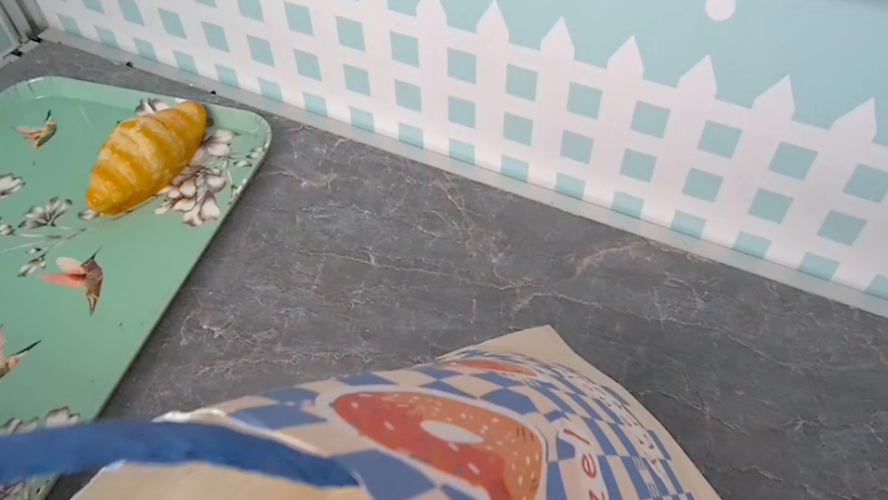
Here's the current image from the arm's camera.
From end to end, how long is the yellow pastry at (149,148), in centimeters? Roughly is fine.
14

